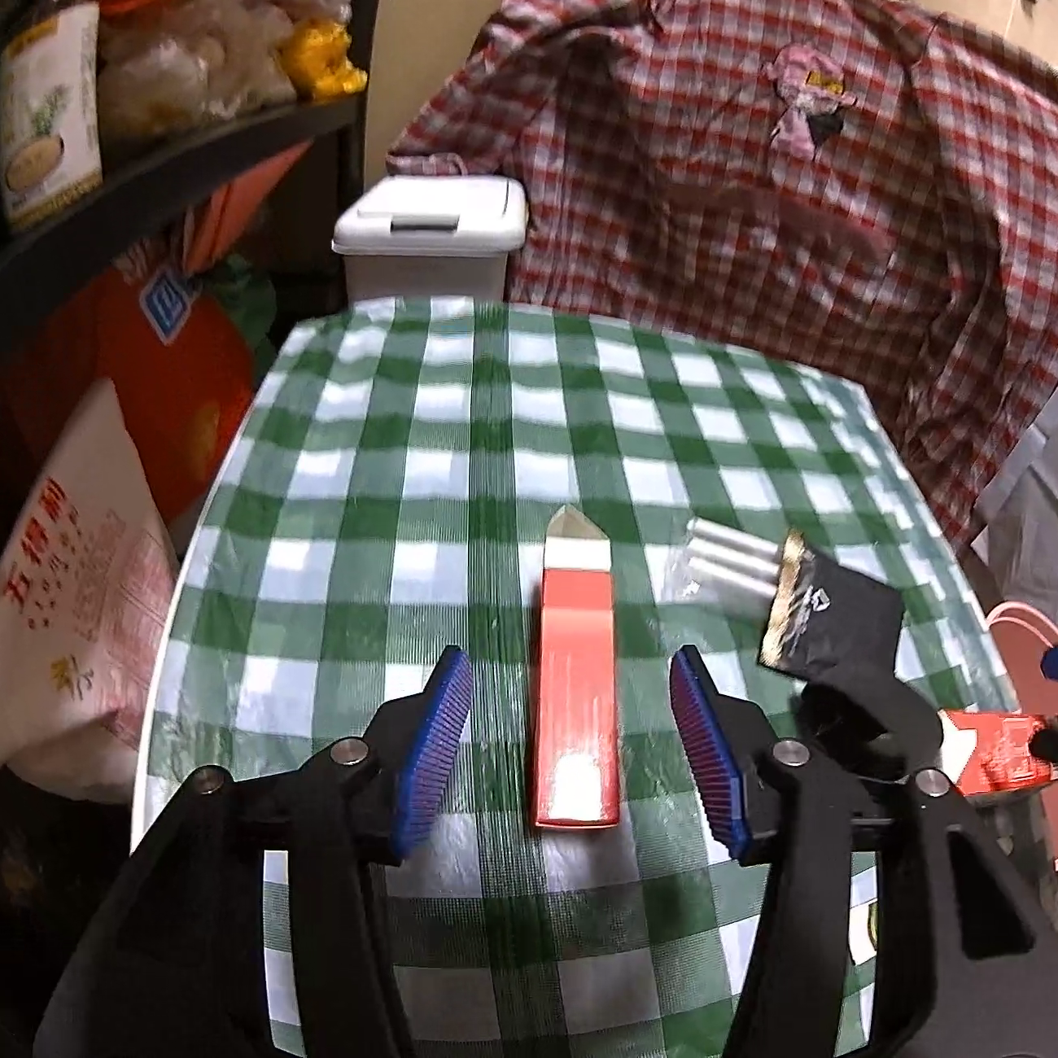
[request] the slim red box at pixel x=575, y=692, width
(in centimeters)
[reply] 2.7 cm
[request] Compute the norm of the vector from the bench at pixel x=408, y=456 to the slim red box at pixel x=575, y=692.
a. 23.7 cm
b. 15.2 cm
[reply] b
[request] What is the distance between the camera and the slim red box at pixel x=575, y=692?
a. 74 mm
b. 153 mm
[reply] b
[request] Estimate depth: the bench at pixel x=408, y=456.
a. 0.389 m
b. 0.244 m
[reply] b
